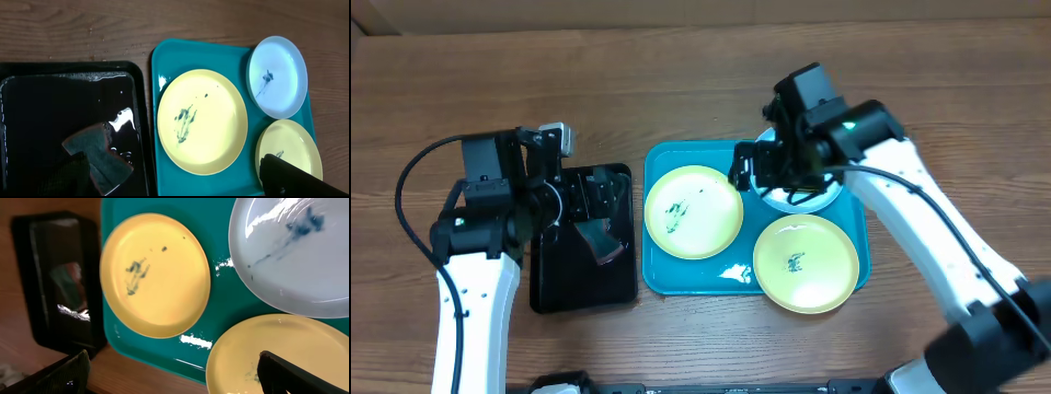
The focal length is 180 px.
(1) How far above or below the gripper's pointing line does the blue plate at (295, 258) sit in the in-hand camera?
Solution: You need 26 millimeters up.
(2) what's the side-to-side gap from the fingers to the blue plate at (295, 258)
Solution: Best guess: 140 millimeters to the right.
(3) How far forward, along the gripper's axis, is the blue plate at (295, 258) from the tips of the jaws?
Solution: It's 130 millimeters.
